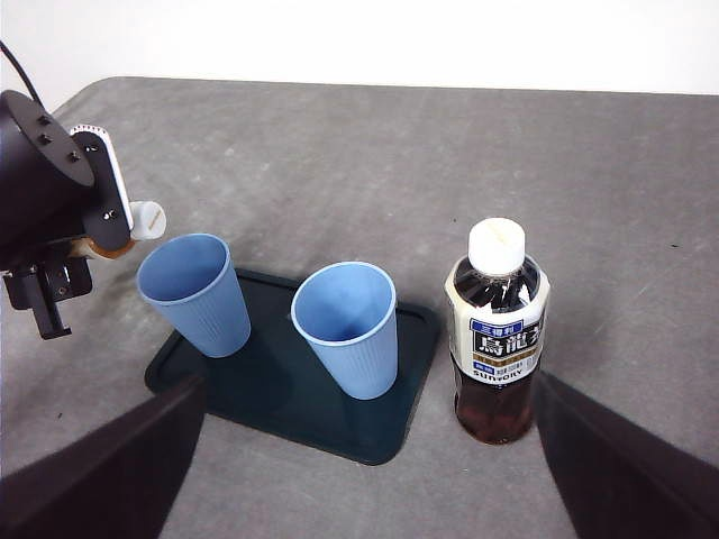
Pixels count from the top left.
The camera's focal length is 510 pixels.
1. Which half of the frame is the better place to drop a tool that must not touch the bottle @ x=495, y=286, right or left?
left
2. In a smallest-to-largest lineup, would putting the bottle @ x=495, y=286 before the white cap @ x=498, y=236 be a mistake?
yes
